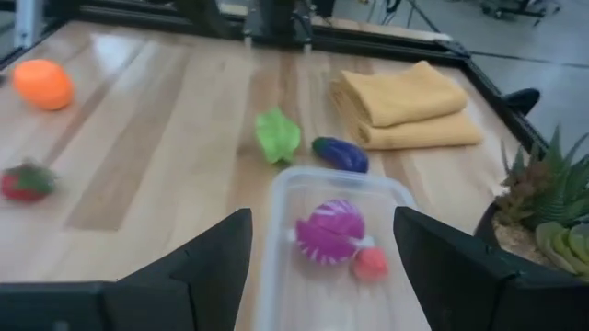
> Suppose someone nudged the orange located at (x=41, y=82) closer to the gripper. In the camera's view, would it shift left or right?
Right.
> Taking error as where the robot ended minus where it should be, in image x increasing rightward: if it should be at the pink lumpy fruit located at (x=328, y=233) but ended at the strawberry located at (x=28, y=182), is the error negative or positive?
Negative.
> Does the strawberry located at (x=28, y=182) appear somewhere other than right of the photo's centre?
Yes.
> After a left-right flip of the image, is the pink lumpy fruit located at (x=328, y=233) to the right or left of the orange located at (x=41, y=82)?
Left.
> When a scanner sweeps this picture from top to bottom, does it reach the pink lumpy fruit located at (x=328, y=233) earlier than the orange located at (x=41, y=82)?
No.
